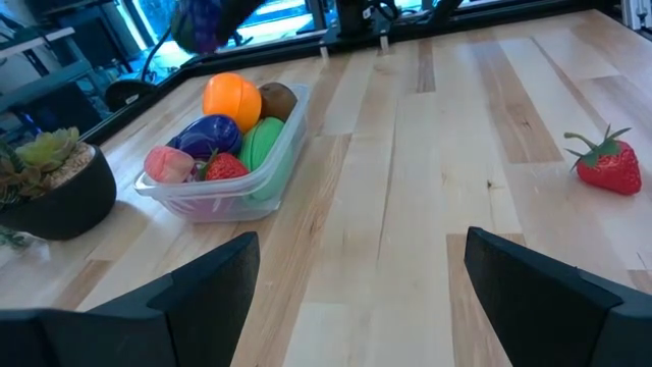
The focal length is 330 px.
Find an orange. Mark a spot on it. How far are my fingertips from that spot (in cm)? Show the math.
Where the fingertips would meet: pixel (360, 245), depth ≈ 11.0 cm
Orange: pixel (231, 95), depth ≈ 28.0 cm
Ahead = object depth − fingertip depth = 28.0 − 11.0 = 17.0 cm
Right of the fingertips ≈ -9.3 cm
Down from the fingertips ≈ -9.7 cm
Total distance = √(ahead² + right² + down²) = √(17.0² + (-9.3)² + (-9.7)²) = 21.7 cm
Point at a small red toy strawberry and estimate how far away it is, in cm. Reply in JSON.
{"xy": [607, 166], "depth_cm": 20.6}
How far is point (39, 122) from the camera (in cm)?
272.4
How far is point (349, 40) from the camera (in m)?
0.571
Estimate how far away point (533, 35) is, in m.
0.460
